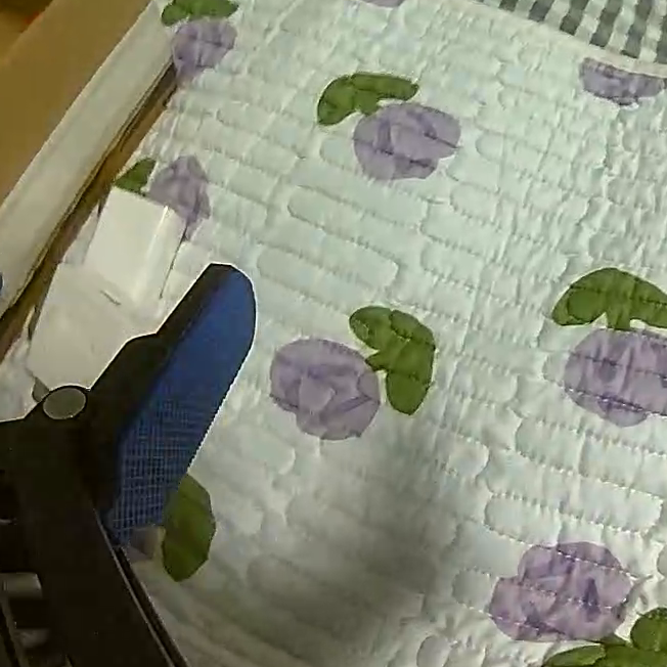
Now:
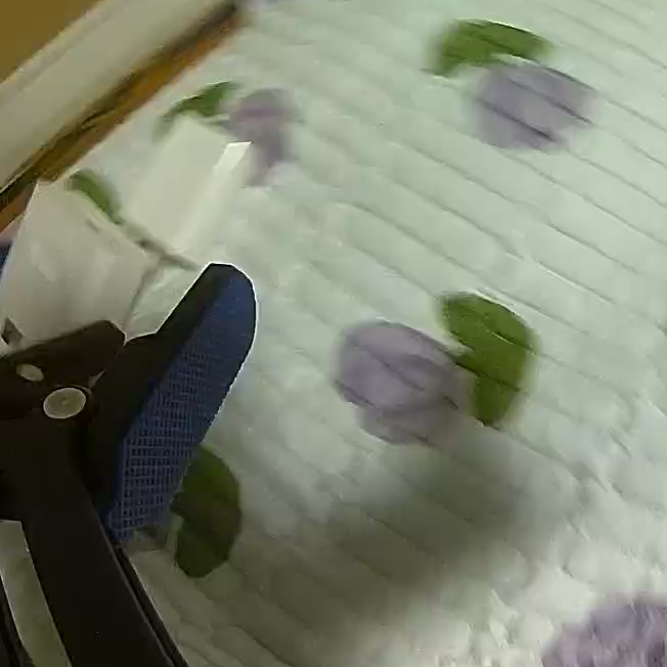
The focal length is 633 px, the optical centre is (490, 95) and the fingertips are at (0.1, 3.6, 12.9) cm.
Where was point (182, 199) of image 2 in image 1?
[130, 260]
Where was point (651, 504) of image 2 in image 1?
[558, 464]
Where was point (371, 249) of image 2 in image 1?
[288, 281]
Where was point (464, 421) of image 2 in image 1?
[386, 413]
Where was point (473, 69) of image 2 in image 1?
[356, 115]
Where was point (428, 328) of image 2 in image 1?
[344, 340]
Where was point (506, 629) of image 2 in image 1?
[451, 586]
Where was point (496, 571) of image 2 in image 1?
[433, 536]
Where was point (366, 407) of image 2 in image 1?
[301, 413]
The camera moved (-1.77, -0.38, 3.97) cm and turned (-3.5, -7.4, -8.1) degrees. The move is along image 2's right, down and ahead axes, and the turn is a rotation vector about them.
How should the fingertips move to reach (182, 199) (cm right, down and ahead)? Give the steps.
In image 1: (130, 260)
Lens distortion: too large to triangulate
Depth by eye ≈ 22.2 cm
Right of the camera ≈ -12.0 cm
Down from the camera ≈ 4.0 cm
Offset = (right, down, depth) − fingertips = (-12.0, 4.0, 22.2) − (0.1, 3.6, 12.9) = (-12.1, 0.4, 9.3) cm
Between the fingers? no
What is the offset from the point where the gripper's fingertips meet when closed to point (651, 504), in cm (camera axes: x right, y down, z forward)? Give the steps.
In image 1: (558, 464)
Lens distortion: too large to triangulate
Depth by eye ≈ 15.8 cm
Right of the camera ≈ 4.9 cm
Down from the camera ≈ 12.4 cm
Offset = (right, down, depth) − fingertips = (4.9, 12.4, 15.8) − (0.1, 3.6, 12.9) = (4.8, 8.8, 2.9) cm
Between the fingers? no
